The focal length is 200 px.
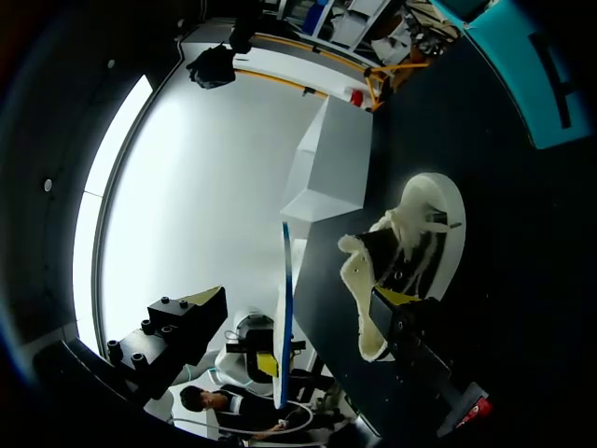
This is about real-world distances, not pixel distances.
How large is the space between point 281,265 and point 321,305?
1.13 meters

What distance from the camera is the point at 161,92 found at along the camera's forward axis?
145.4cm

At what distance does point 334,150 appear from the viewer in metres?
0.43

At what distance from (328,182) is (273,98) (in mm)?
1717

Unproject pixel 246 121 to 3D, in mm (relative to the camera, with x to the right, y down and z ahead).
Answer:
(-488, -918, 1601)

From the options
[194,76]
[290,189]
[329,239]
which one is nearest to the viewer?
[329,239]

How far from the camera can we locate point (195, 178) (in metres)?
1.48

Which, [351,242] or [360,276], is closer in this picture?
[351,242]

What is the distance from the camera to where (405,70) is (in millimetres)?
1325

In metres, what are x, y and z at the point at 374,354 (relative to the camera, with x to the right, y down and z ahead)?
(0.095, 0.168, 0.196)

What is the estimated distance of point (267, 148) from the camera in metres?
1.63

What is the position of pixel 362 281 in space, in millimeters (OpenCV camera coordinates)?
(80, 76, 235)

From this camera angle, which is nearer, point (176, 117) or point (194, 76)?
point (194, 76)

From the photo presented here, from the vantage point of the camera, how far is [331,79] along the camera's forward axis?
5.882 ft

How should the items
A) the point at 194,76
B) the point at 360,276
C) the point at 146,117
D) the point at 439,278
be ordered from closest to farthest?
the point at 439,278
the point at 360,276
the point at 194,76
the point at 146,117

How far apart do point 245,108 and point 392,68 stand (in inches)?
58.66

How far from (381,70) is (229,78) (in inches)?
59.50

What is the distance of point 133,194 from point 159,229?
1.496 ft

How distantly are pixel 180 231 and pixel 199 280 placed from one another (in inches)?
16.97

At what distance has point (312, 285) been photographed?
1.982ft

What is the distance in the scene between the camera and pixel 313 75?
176.7 cm

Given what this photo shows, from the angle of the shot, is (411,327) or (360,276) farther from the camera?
(360,276)

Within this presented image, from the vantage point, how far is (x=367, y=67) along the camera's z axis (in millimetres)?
1605
